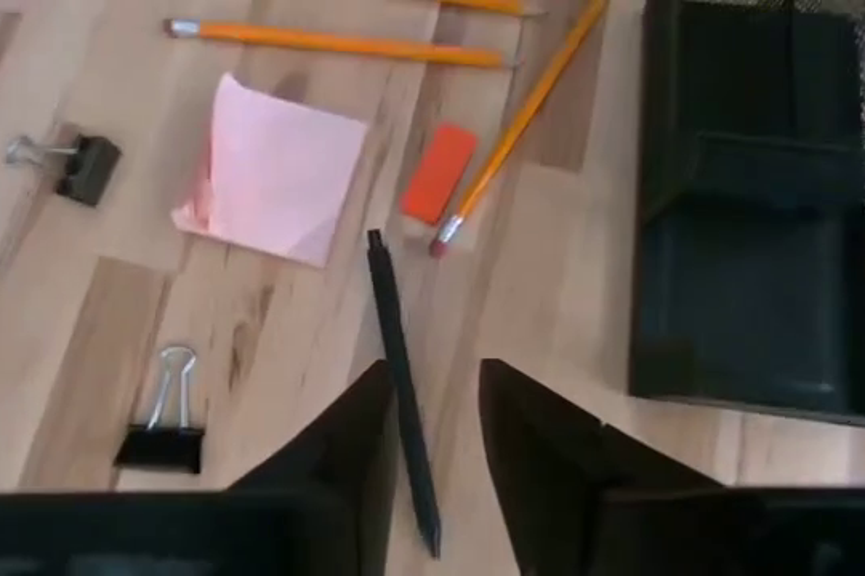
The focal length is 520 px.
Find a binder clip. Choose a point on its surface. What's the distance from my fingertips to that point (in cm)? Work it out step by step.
Where the fingertips would meet: at (445, 376), depth ≈ 10.9 cm
Binder clip: at (159, 447), depth ≈ 22.8 cm
Ahead = object depth - fingertip depth = 22.8 - 10.9 = 11.9 cm
Right of the fingertips ≈ -11.5 cm
Down from the fingertips ≈ 5.2 cm
Straight-line distance = sqrt(ahead^2 + right^2 + down^2) = sqrt(11.9^2 + (-11.5)^2 + 5.2^2) = 17.3 cm
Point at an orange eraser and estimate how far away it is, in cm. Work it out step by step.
Location: (452, 146)
Edge pixels: (416, 217), (461, 129)
Size in the image = sqrt((461 - 416)^2 + (217 - 129)^2) = 99 px
Actual size ≈ 5.0 cm
Distance from the camera = focal length * actual size / size in the image = 520 * 5.0 / 99 = 26.3 cm
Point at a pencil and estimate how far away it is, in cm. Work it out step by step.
Location: (185, 29)
Edge pixels: (165, 26), (506, 59)
Size in the image = sqrt((506 - 165)^2 + (59 - 26)^2) = 343 px
Actual size ≈ 17.8 cm
Distance from the camera = focal length * actual size / size in the image = 520 * 17.8 / 343 = 27.0 cm
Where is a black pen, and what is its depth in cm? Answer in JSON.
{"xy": [380, 263], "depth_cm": 24.2}
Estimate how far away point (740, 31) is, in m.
0.249
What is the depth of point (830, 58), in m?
0.216
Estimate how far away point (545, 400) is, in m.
0.084
